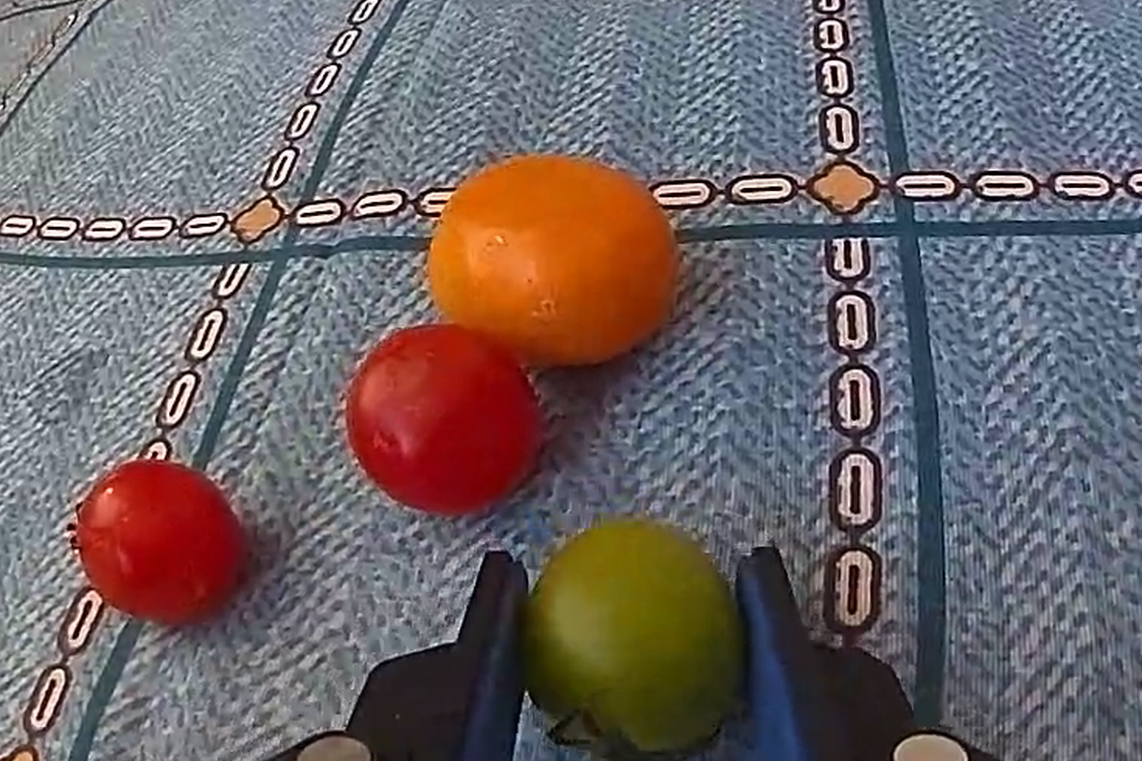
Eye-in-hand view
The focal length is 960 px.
If a waterline drawn on the image rose steadily from its bottom edge, which of the red tomato at (446, 421) or the green tomato at (636, 631) would it reach last?
the red tomato

If paint floods the photo upward from the bottom, does the green tomato at (636, 631) stay clear of it longer than the red tomato at (446, 421)?
no

Suppose a gust pushed the red tomato at (446, 421) rightward in the camera's view. Would that bring it nearer to the green tomato at (636, 631) side to side?
yes

If the arm swaps the places of the green tomato at (636, 631) and the red tomato at (446, 421), which way does the red tomato at (446, 421) travel in the image, right or left?
right

